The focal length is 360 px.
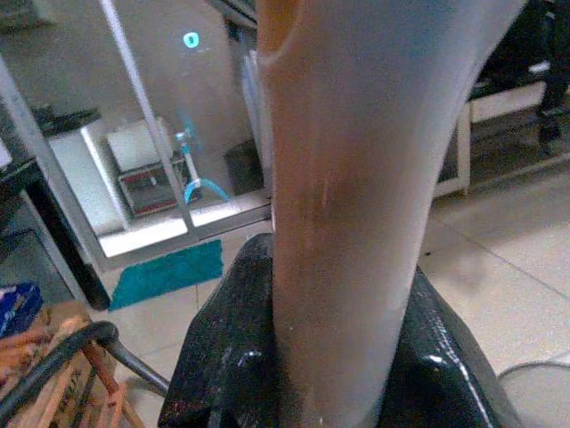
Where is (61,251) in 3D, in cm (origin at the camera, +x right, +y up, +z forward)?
(-80.1, -12.8, 126.2)

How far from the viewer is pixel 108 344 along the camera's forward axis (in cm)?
78.0

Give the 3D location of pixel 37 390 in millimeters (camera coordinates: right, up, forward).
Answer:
(-388, -271, 554)

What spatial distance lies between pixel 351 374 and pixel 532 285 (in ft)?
4.02

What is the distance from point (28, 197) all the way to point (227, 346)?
142.0 cm

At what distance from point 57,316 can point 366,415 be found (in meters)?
1.12

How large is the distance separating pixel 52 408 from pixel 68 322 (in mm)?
195

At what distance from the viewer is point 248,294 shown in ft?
0.21

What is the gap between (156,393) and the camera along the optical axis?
989 millimetres

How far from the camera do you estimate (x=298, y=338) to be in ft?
0.19

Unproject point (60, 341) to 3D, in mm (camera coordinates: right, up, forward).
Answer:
(-418, -233, 656)

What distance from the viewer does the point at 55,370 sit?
1.918ft

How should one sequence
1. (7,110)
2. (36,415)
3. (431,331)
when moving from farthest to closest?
(7,110), (36,415), (431,331)

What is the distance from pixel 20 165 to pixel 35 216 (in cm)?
21.5

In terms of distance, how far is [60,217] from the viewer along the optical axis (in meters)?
1.24

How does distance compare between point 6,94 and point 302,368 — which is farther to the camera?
point 6,94

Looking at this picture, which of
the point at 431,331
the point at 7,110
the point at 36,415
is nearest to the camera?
the point at 431,331

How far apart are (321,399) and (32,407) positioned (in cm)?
66.3

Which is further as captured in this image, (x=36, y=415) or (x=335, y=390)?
(x=36, y=415)

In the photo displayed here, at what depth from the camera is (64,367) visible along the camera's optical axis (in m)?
0.61

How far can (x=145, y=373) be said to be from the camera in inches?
37.20

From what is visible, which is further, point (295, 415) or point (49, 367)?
point (49, 367)

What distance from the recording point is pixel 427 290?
0.213 ft
